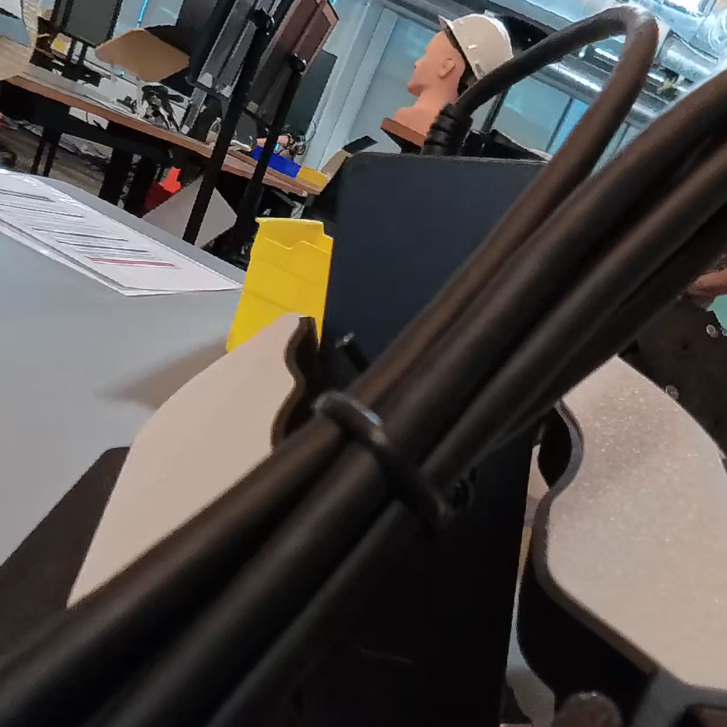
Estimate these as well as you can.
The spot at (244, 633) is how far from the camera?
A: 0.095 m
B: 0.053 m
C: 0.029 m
B
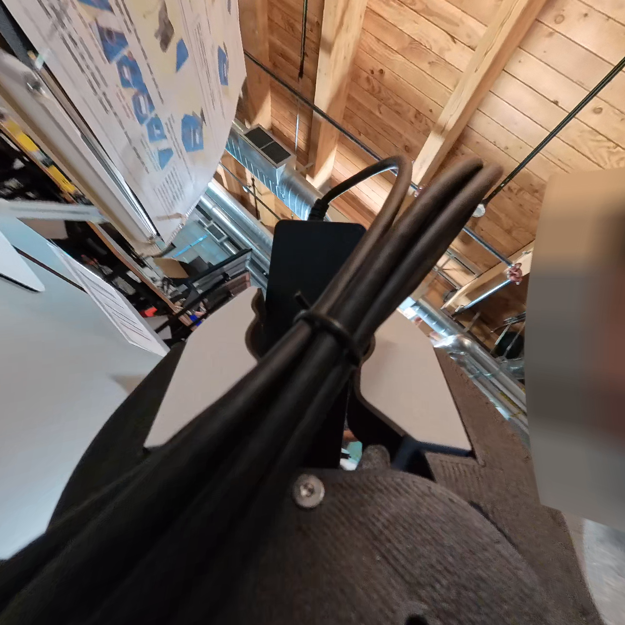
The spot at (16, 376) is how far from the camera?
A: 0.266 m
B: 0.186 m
B
